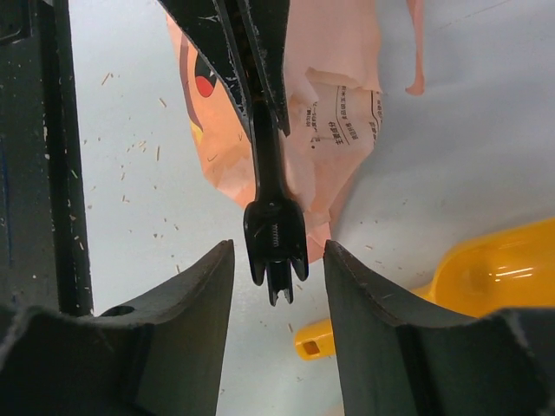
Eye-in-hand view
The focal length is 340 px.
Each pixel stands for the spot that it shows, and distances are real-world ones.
How far is it from the spot at pixel <227, 352> over to the spot at pixel <499, 276>? 22.7 cm.
Compare the depth of the spot at pixel <158, 214> and the spot at pixel <499, 276>. Which is farther? The spot at pixel <158, 214>.
What's the range from the camera to the spot at pixel <436, 226>? 25.6 cm.
Distance of the spot at pixel <337, 22> from the lens? 18.4 cm.
dist the spot at pixel <93, 22> to the spot at pixel <158, 214>? 21.2 cm.
Which is the closer of the two, the spot at pixel <93, 22> or the spot at pixel <453, 172>? The spot at pixel <453, 172>.
Any idea how far the spot at pixel <453, 172> is from the spot at pixel <436, 226>? 4.2 cm.
